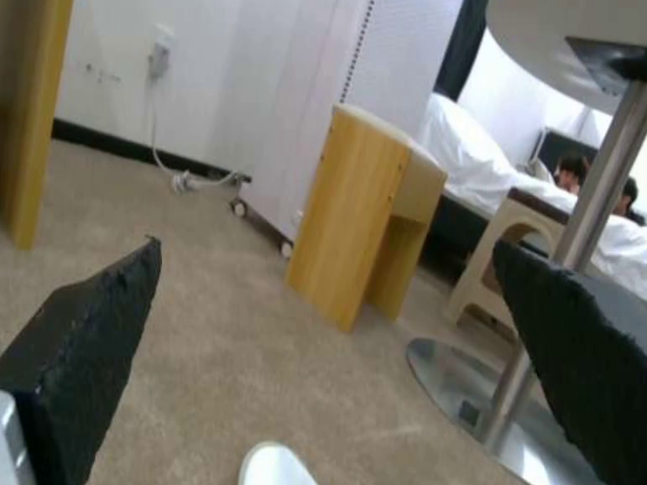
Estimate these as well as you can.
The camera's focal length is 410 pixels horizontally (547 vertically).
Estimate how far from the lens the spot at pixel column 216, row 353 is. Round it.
73 centimetres from the camera.
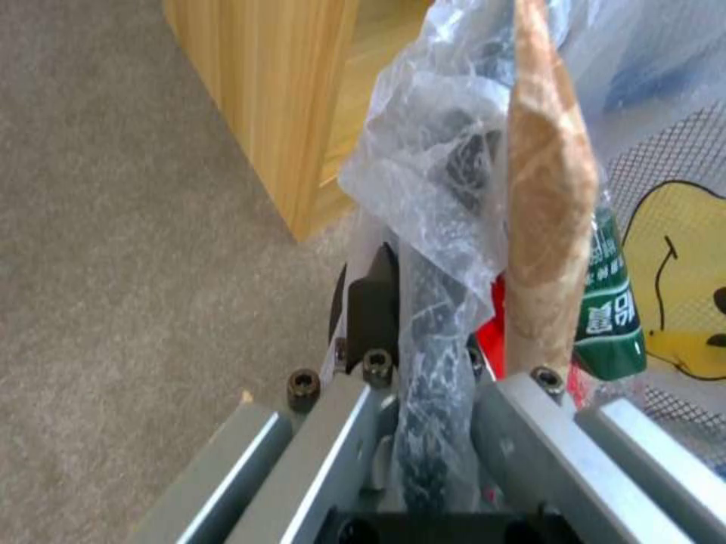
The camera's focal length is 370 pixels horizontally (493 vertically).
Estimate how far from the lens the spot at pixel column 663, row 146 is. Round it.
18 centimetres from the camera.
